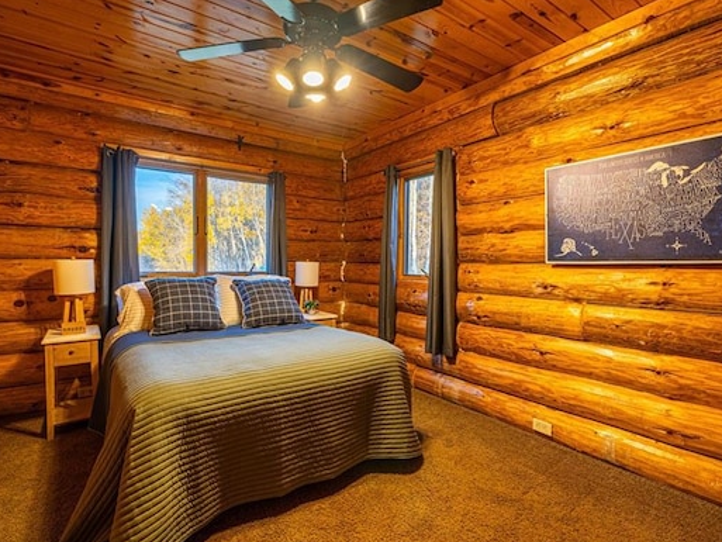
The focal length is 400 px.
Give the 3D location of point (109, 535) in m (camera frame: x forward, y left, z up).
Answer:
(1.50, 0.98, -1.02)

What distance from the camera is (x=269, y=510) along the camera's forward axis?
184cm

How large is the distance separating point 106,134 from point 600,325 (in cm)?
394

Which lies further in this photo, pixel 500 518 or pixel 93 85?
pixel 93 85

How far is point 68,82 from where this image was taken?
302 cm

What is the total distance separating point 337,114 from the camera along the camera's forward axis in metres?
3.78

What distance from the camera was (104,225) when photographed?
3139mm

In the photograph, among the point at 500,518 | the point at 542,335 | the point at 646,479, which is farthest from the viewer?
the point at 542,335

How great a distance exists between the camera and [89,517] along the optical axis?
1517 millimetres

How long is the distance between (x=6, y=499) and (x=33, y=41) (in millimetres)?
2667

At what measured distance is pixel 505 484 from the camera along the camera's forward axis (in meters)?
2.11

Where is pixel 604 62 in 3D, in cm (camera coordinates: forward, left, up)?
(241, -144, 123)

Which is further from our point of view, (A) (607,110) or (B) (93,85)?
(B) (93,85)

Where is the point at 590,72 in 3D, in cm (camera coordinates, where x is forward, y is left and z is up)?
(248, -140, 121)

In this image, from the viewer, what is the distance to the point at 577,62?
2511 mm

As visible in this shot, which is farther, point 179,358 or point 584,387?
point 584,387

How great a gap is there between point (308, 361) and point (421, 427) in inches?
47.8

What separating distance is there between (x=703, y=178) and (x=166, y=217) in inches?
152

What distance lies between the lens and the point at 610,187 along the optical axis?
235cm

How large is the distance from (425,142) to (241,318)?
221cm

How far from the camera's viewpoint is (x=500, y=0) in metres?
2.17

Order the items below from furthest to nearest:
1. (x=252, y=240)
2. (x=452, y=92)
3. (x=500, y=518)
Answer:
(x=252, y=240) → (x=452, y=92) → (x=500, y=518)

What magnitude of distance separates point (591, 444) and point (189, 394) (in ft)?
7.58
